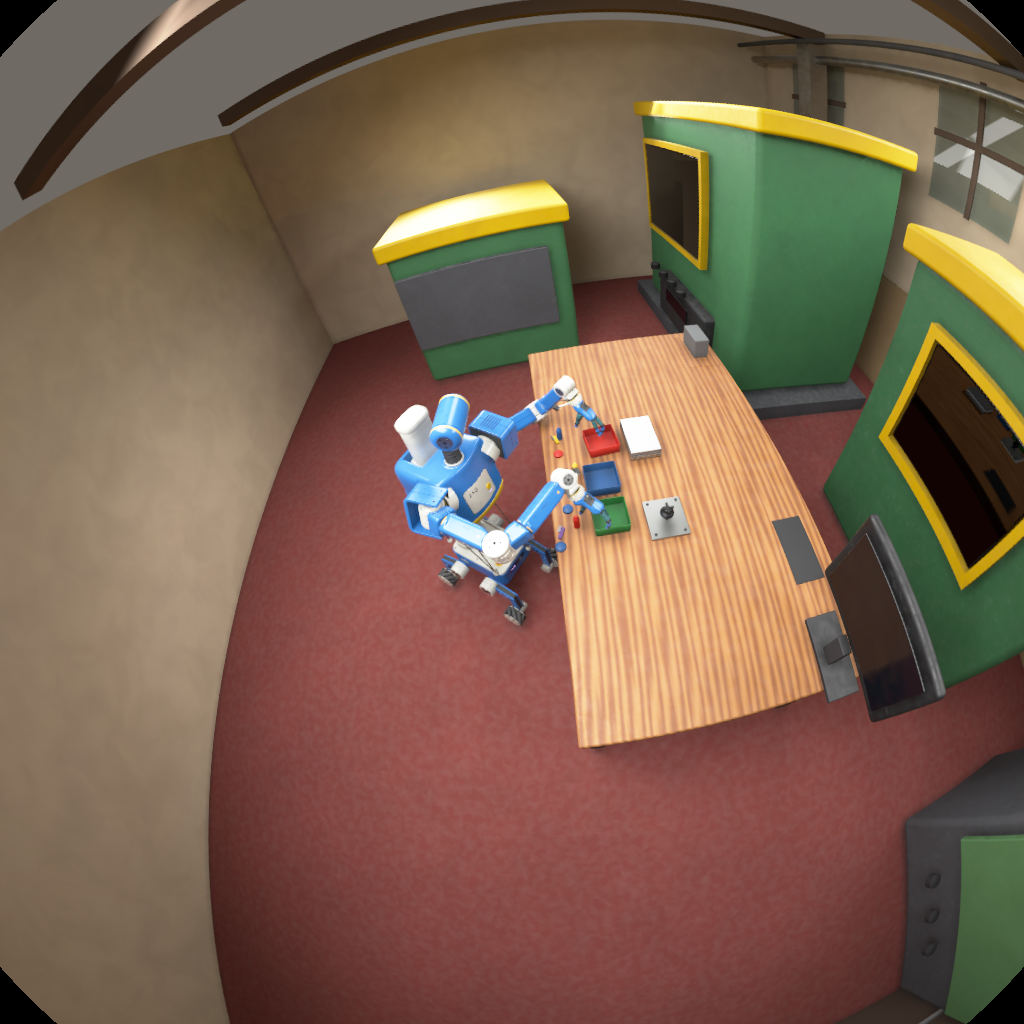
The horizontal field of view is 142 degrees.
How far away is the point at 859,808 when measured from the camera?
46.42 inches

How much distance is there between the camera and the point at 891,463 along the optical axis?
4.934 feet

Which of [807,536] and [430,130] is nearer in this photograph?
[807,536]

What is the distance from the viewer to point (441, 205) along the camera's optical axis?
306.7 cm

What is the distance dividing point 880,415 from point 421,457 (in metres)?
2.330

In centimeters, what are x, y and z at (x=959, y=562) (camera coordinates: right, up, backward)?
(193.6, -21.8, -101.5)

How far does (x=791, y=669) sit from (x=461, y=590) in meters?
1.829

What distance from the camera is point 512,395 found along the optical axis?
133.30 inches

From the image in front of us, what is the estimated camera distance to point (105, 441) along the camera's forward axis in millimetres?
1648

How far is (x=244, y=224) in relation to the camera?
2905mm

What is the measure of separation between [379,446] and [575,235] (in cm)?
322.8

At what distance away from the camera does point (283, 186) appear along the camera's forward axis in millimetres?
3035

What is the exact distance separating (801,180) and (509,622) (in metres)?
3.111

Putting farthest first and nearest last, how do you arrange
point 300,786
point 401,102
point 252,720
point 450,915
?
point 401,102
point 252,720
point 300,786
point 450,915

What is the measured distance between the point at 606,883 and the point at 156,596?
3074mm

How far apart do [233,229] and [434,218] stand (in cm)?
216.7

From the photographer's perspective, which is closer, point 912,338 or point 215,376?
point 912,338

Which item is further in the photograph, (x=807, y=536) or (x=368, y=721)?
(x=368, y=721)

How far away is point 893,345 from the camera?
1285 mm

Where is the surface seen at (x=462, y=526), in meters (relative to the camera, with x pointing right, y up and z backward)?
(-0.172, -0.050, -1.431)

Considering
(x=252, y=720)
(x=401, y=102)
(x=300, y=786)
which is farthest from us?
(x=401, y=102)

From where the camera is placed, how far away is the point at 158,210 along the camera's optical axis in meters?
1.777

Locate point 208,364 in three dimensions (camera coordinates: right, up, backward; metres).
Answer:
(-2.521, 1.225, -2.631)
